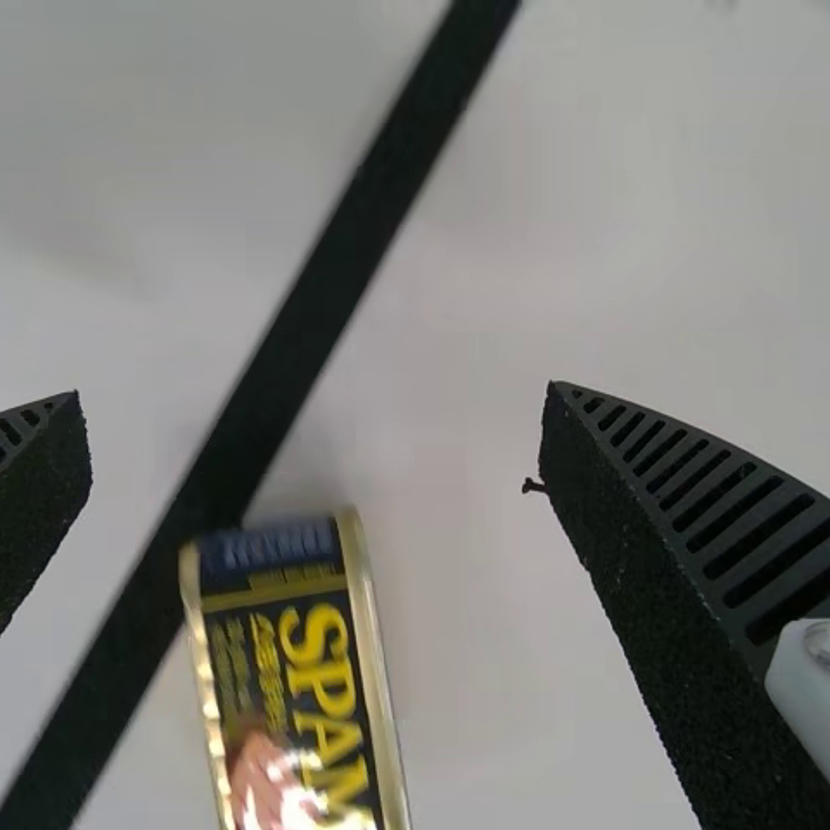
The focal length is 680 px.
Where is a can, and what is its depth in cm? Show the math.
Pixel: (277, 595)
Edges: (200, 697), (384, 667)
Apparent size = √((384 - 200)² + (697 - 667)²) = 186 px
Real size ≈ 4.9 cm
Distance from the camera = focal length × real size / apparent size = 680 × 4.9 / 186 = 17.9 cm
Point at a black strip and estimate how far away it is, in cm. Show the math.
Pixel: (57, 777)
Edges: (229, 400), (286, 432)
Apparent size = √((286 - 229)² + (432 - 400)²) = 65 px
Real size ≈ 2.2 cm
Distance from the camera = focal length × real size / apparent size = 680 × 2.2 / 65 = 23.0 cm
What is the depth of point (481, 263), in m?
0.244
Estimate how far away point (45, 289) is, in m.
0.225
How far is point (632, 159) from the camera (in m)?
0.255
